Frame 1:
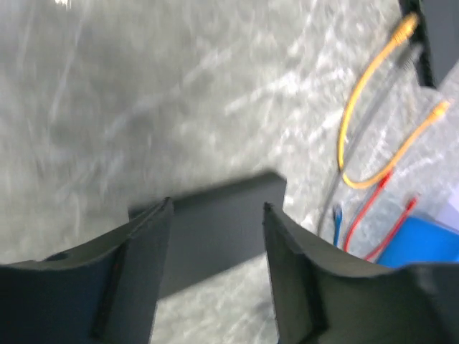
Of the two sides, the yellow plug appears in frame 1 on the right.
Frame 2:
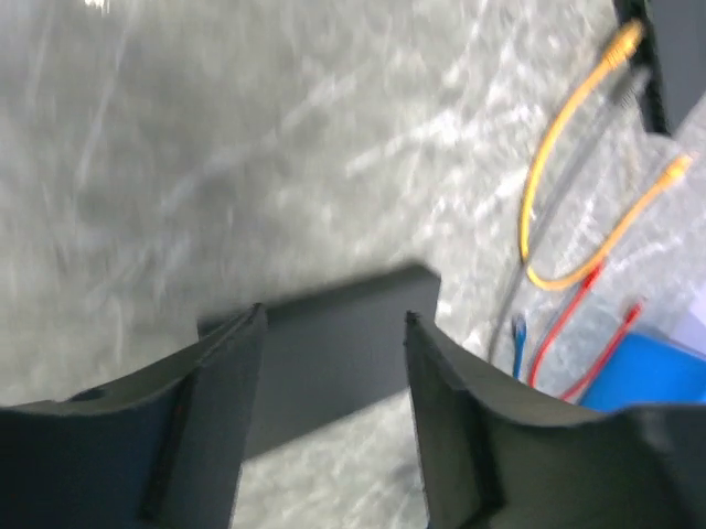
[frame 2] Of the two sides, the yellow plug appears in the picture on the right.
